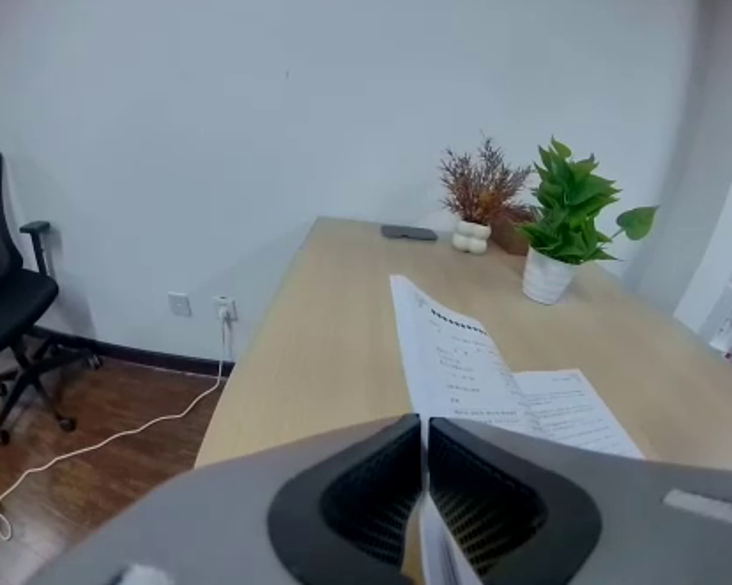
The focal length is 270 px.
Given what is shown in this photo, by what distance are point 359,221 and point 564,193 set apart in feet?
1.874

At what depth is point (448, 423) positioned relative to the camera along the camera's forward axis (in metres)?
0.098

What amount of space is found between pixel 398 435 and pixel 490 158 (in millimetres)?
637

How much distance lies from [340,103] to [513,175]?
19.94 inches

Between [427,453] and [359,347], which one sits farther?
[359,347]

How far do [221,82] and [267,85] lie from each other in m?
0.144

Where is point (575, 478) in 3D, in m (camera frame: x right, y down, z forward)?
(0.049, 0.047, 0.045)

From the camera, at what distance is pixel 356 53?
585 mm

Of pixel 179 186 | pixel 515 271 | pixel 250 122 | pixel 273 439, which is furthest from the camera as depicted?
pixel 179 186

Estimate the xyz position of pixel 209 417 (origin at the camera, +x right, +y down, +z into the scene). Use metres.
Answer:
(-0.630, 0.487, 0.960)

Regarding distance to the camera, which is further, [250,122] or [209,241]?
[209,241]

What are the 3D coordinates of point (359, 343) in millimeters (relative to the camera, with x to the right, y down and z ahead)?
(-8, 63, 328)

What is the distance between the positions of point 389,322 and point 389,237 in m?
0.373

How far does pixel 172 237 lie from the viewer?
0.856 meters

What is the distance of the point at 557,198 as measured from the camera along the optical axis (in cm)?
36.4

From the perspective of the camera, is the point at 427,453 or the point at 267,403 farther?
the point at 267,403

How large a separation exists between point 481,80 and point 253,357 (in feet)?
2.862

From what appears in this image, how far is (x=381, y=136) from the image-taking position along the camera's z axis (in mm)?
695

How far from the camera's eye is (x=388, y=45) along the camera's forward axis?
1.866ft

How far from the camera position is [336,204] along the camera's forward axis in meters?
0.791

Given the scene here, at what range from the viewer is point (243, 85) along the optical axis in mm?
630

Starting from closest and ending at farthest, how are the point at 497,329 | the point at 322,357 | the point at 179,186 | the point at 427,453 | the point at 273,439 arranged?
the point at 427,453, the point at 273,439, the point at 322,357, the point at 497,329, the point at 179,186

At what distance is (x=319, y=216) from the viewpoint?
0.805 metres
